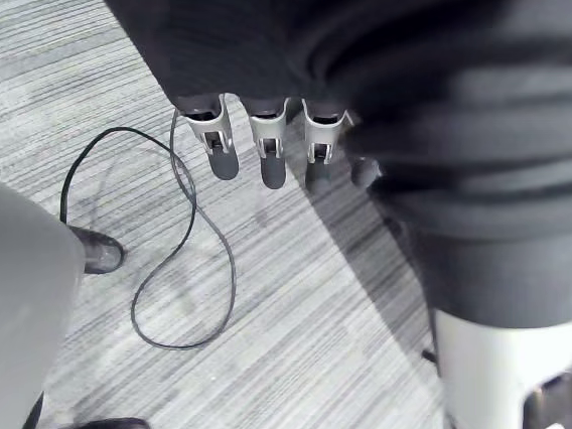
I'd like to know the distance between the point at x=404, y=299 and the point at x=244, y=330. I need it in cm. The point at x=404, y=299 and the point at x=244, y=330 are 37.6 centimeters apart.
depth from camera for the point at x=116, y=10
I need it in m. The point at x=116, y=10 sits 0.064 meters from the camera.
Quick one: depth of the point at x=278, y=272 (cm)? From the lens, the point at x=278, y=272 is about 60.3 centimeters away.
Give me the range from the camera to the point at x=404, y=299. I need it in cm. The camera sees the point at x=404, y=299 at a depth of 68.8 centimeters.
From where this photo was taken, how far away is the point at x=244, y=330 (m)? In this image, the depth of the point at x=244, y=330 is roughly 0.572 meters.
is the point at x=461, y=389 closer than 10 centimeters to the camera Yes.
